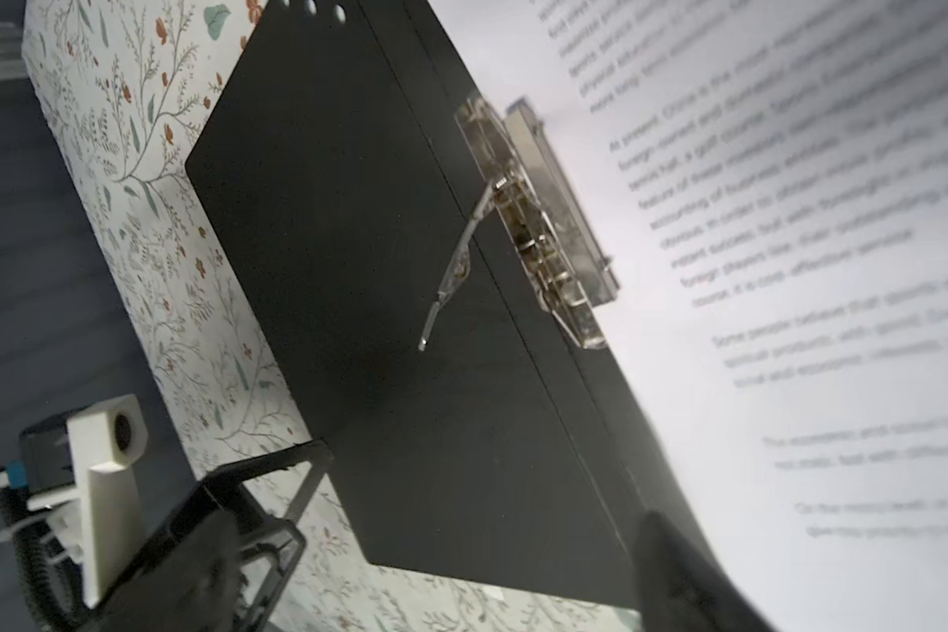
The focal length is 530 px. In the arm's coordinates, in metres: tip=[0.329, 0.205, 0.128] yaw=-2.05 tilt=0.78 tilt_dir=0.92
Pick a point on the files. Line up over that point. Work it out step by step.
Files: pixel (892, 150)
Going straight down, the gripper lands at: (672, 316)
Error right in the picture ≈ 0.043 m
Error up in the picture ≈ 0.056 m
Picture right, in the arm's axes = (cos(yaw), sin(yaw)) = (cos(-2.05), sin(-2.05)) = (-0.461, -0.887)
Picture up, in the arm's axes = (-sin(yaw), cos(yaw)) = (0.887, -0.461)
Move = error right · picture right + error up · picture up = 0.043 · (-0.461, -0.887) + 0.056 · (0.887, -0.461) = (0.030, -0.064) m
Target = tip + move = (0.329, 0.205) + (0.030, -0.064) = (0.359, 0.141) m
Distance to move = √(0.030² + (-0.064)²) = 0.071 m
Lined up before moving (within 0.02 m)? 0.071 ≥ 0.02, so no
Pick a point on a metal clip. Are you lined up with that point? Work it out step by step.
Metal clip: pixel (544, 223)
Going straight down, the gripper lands at: (672, 316)
Error right in the picture ≈ -0.050 m
Error up in the picture ≈ 0.019 m
Picture right, in the arm's axes = (cos(yaw), sin(yaw)) = (cos(-2.05), sin(-2.05)) = (-0.461, -0.887)
Picture up, in the arm's axes = (-sin(yaw), cos(yaw)) = (0.887, -0.461)
Move = error right · picture right + error up · picture up = -0.050 · (-0.461, -0.887) + 0.019 · (0.887, -0.461) = (0.040, 0.036) m
Target = tip + move = (0.329, 0.205) + (0.040, 0.036) = (0.369, 0.241) m
Distance to move = √(0.040² + 0.036²) = 0.054 m
Lined up (within 0.02 m)? 0.054 ≥ 0.02, so no
